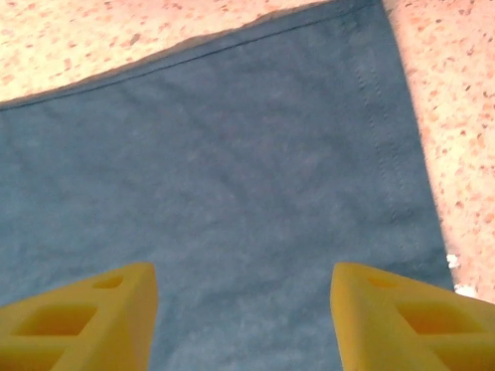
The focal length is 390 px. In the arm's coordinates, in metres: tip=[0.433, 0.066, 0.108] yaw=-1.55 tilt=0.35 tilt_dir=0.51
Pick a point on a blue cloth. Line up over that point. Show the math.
Blue cloth: at (247, 160)
Spot straight below the gripper: (276, 181)
Gap right in the picture ≈ -0.013 m
Gap up in the picture ≈ 0.010 m
Picture right, in the arm's axes = (cos(yaw), sin(yaw)) = (cos(-1.55), sin(-1.55)) = (0.021, -1.000)
Picture up, in the arm's axes = (-sin(yaw), cos(yaw)) = (1.000, 0.021)
Move = gap right * picture right + gap up * picture up = -0.013 * (0.021, -1.000) + 0.010 * (1.000, 0.021) = (0.010, 0.013) m
Target = tip + move = (0.433, 0.066) + (0.010, 0.013) = (0.443, 0.079) m
Length of the move = sqrt(0.010^2 + 0.013^2) = 0.016 m
Already lined up (within 0.02 m)? 0.016 < 0.02, so yes
